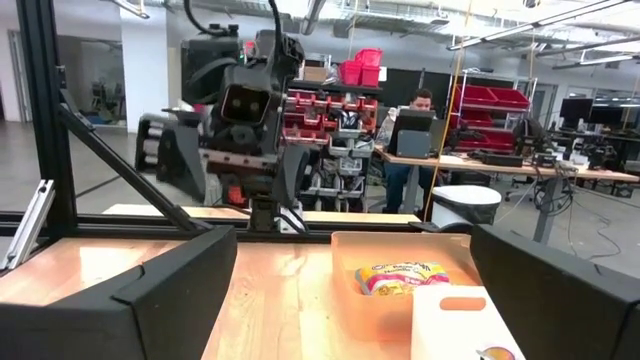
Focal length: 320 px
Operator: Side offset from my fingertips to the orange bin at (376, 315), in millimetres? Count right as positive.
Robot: 53
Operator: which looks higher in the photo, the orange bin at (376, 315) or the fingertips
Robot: the fingertips
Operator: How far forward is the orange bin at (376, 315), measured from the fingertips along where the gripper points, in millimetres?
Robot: 203
